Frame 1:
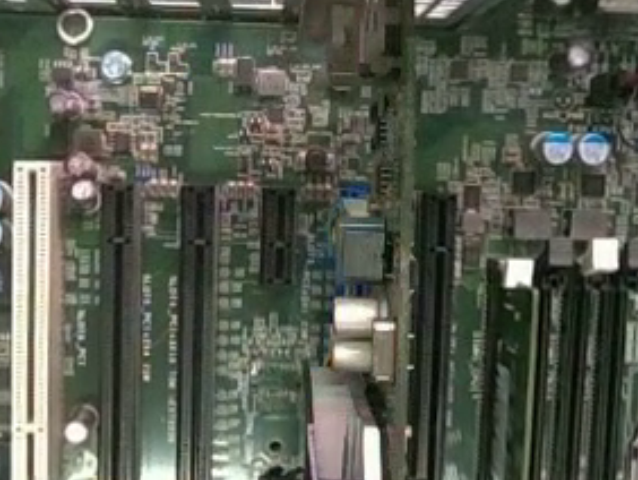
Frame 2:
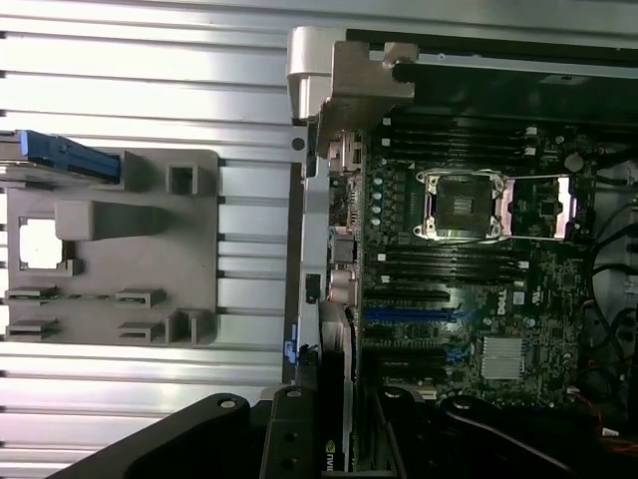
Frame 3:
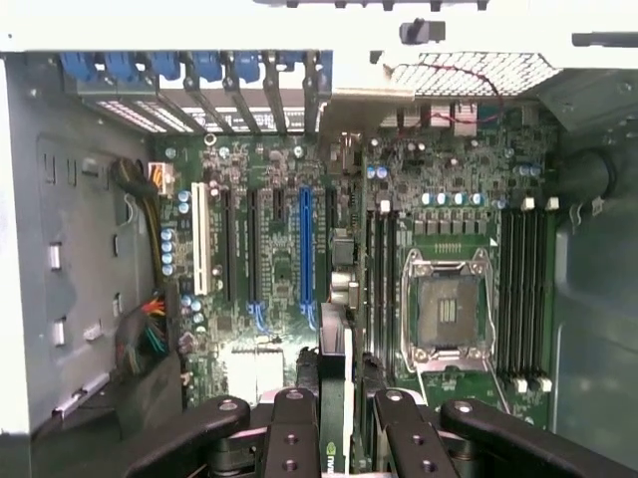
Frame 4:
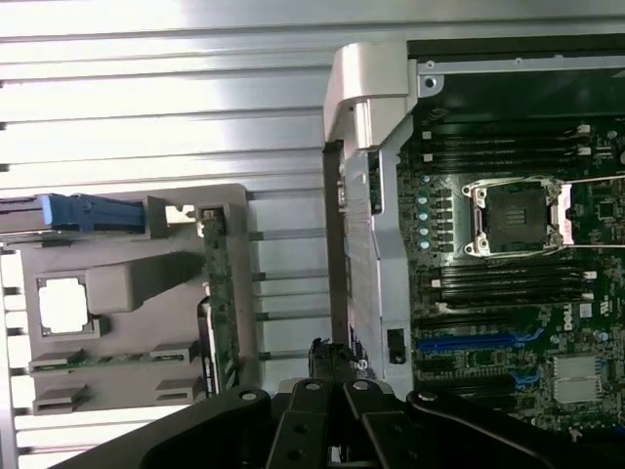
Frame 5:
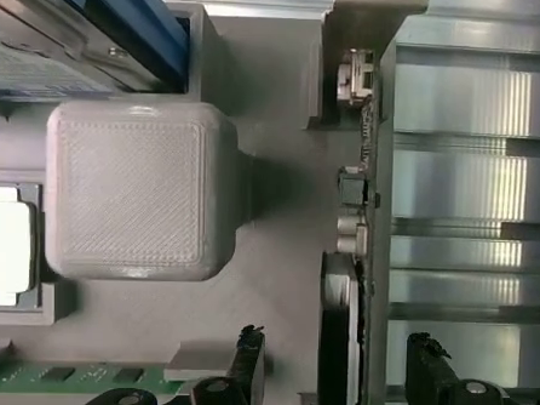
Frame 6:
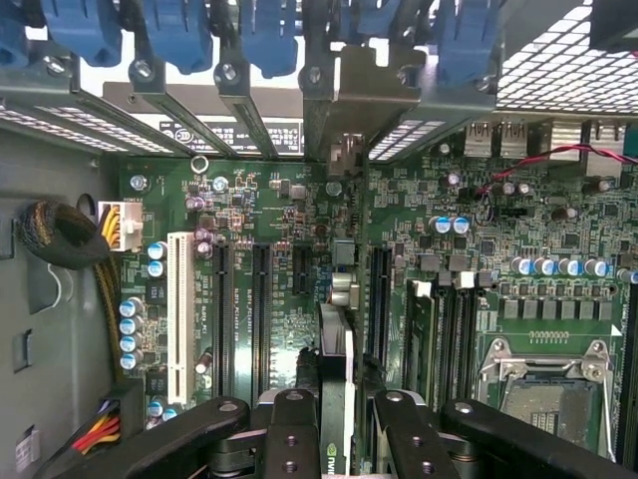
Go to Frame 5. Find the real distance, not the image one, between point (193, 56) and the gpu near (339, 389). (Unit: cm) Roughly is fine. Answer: My estimate is 12 cm.
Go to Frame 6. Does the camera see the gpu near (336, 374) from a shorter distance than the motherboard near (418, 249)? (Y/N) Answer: Y
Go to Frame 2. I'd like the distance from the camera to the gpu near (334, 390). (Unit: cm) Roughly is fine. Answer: I'd estimate 13 cm.
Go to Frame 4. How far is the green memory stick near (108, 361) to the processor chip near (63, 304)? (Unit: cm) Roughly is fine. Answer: approx 7 cm
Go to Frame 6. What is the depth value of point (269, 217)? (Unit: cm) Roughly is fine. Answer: Roughly 20 cm.
